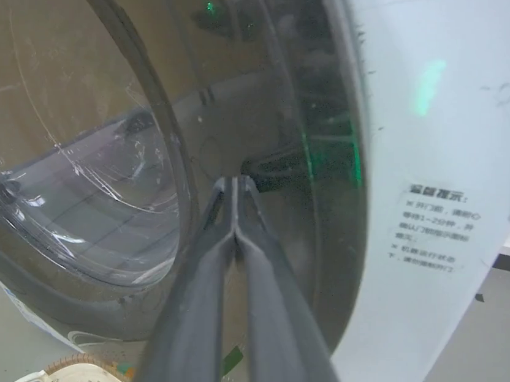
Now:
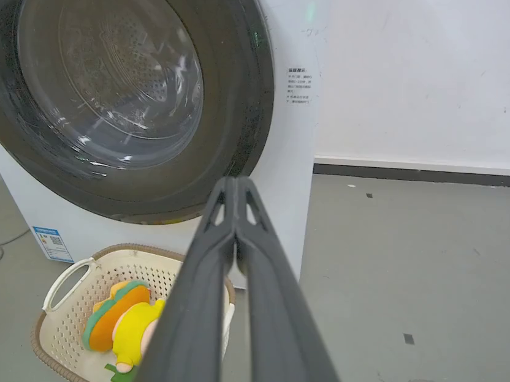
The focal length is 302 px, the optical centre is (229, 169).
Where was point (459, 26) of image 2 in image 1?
out of view
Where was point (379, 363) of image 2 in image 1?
out of view
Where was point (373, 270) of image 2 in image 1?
out of view
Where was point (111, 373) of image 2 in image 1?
out of view
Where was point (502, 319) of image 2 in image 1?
out of view
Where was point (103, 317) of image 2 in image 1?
out of view
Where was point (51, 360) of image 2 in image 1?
out of view
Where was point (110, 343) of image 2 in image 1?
out of view
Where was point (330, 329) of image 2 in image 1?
out of view
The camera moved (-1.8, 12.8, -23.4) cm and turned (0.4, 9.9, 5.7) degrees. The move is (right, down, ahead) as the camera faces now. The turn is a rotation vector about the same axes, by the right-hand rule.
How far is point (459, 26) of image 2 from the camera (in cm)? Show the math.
In image 1: out of view, so can't triangulate
Depth by eye ≈ 72.7 cm
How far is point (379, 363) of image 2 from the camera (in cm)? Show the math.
In image 1: out of view, so can't triangulate
Depth by eye ≈ 52.8 cm
